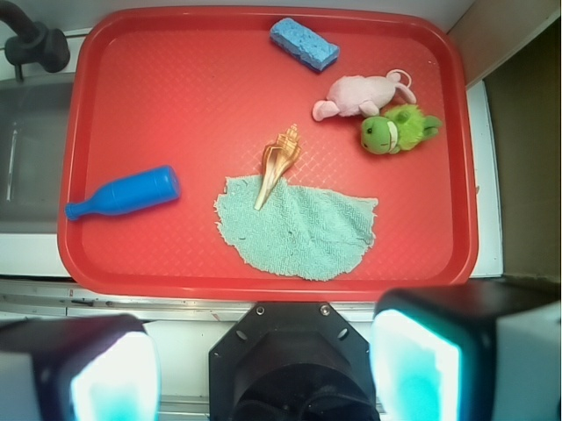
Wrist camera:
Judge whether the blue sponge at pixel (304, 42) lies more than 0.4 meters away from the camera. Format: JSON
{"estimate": false}
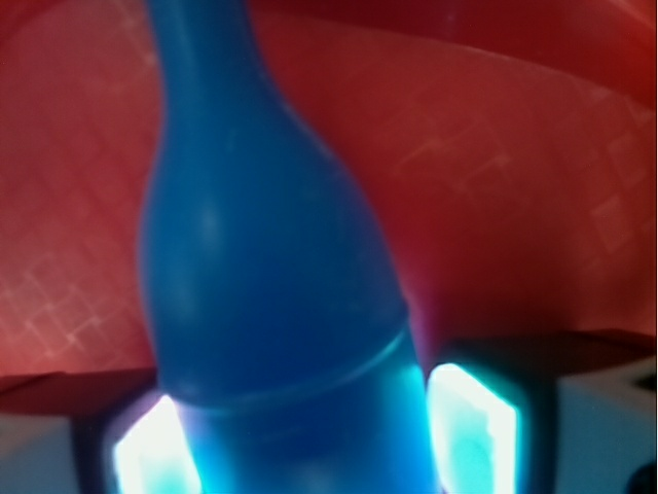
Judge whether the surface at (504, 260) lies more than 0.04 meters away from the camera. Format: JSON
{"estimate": true}
